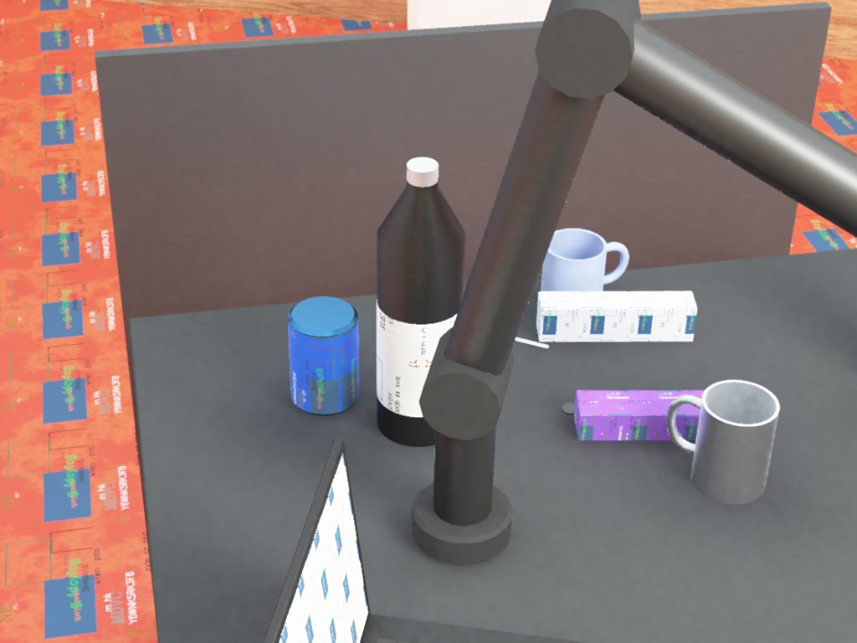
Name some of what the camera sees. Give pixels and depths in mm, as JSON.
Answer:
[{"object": "can", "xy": [324, 355], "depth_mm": 1642}]

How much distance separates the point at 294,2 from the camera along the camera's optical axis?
172.61 inches

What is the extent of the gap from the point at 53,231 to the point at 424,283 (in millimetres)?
2049

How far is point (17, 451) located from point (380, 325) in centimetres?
138.8

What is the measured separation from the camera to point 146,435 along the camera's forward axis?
1657 millimetres

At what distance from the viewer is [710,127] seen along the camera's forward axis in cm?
122.1

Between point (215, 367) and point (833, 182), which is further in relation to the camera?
point (215, 367)

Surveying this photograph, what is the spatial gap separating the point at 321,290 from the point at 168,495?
25.09 inches

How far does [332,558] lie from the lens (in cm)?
129.0

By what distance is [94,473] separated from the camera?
2739mm

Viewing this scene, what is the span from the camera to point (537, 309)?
1828 millimetres

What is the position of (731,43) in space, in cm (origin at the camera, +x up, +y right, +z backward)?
(36.8, 40.0, -208.2)

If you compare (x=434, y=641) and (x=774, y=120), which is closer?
(x=774, y=120)

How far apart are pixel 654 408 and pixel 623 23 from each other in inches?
22.68

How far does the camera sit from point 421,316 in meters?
1.557

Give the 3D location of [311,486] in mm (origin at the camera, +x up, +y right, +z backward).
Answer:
(-167, -118, -1594)

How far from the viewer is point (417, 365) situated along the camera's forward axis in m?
1.591

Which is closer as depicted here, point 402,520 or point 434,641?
point 434,641
